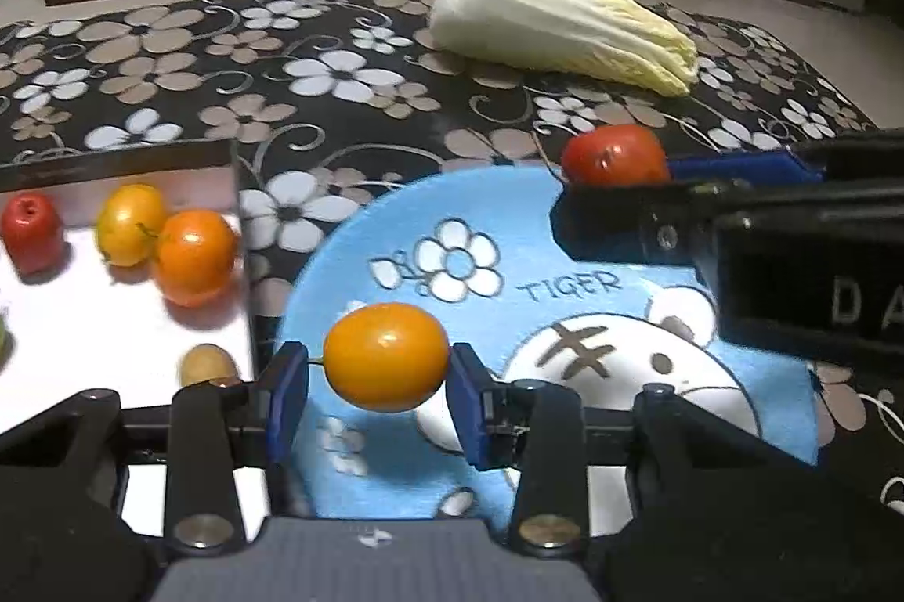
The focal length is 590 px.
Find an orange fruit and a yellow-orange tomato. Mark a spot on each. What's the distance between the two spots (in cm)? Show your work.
Orange fruit: at (193, 261), depth: about 21.4 cm
Yellow-orange tomato: at (385, 356), depth: about 14.2 cm
Difference in the image plane: about 7.4 cm
Depth difference = 21.4 - 14.2 = 7.2 cm
Distance = sqrt(difference in the image plane^2 + depth difference^2) = sqrt(7.4^2 + 7.2^2) = 10.3 cm
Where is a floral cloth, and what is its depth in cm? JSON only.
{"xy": [333, 91], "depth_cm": 36.9}
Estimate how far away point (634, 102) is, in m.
0.39
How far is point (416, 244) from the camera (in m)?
0.25
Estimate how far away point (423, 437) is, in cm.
19.7
